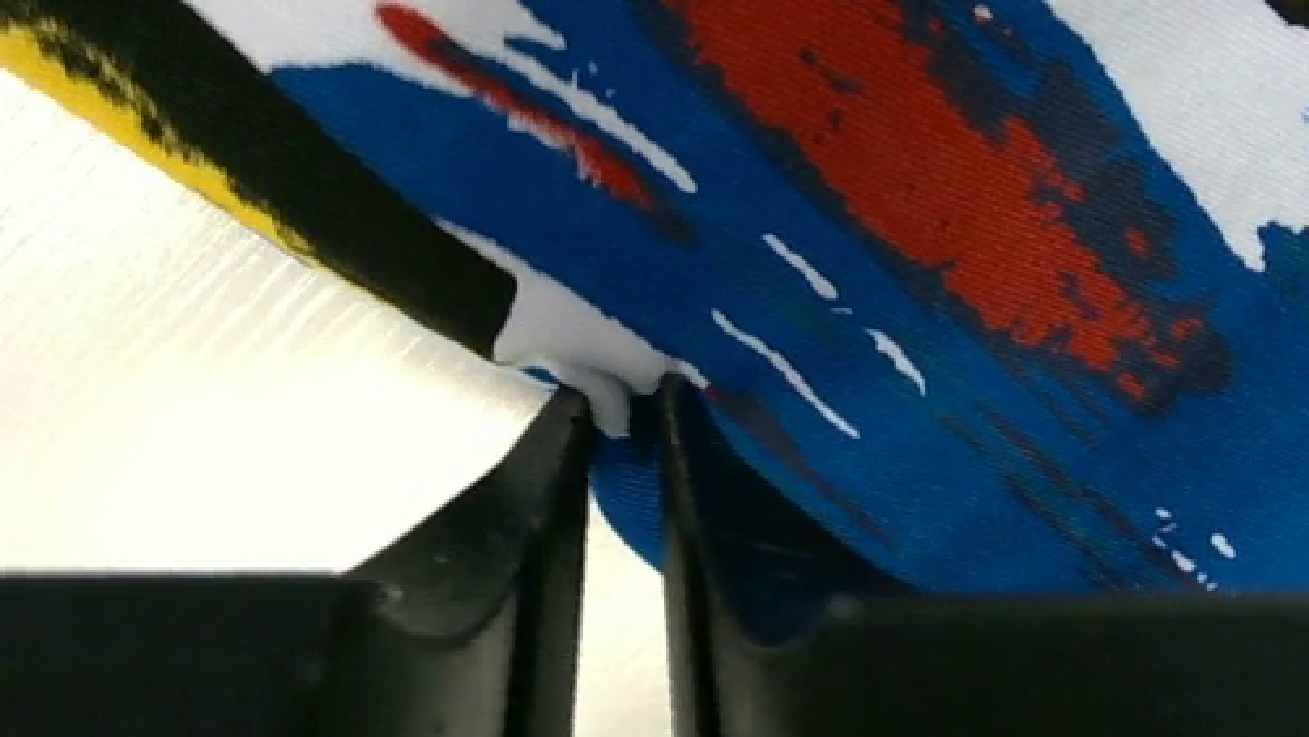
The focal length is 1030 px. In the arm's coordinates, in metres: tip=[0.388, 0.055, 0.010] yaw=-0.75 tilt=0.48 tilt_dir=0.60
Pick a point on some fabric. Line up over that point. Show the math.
Fabric: pixel (910, 43)
Where the gripper would land: (614, 398)
Offset right in the picture ≈ 0.035 m
Offset up in the picture ≈ 0.053 m
Picture right, in the arm's axes = (cos(yaw), sin(yaw)) = (cos(-0.75), sin(-0.75)) = (0.732, -0.682)
Picture up, in the arm's axes = (-sin(yaw), cos(yaw)) = (0.682, 0.732)
Move = offset right × picture right + offset up × picture up = 0.035 × (0.732, -0.682) + 0.053 × (0.682, 0.732) = (0.062, 0.015) m
New position = tip + move = (0.388, 0.055) + (0.062, 0.015) = (0.450, 0.070) m
Distance to move = √(0.062² + 0.015²) = 0.064 m
Lined up already (within 0.02 m)? 0.064 ≥ 0.02, so no
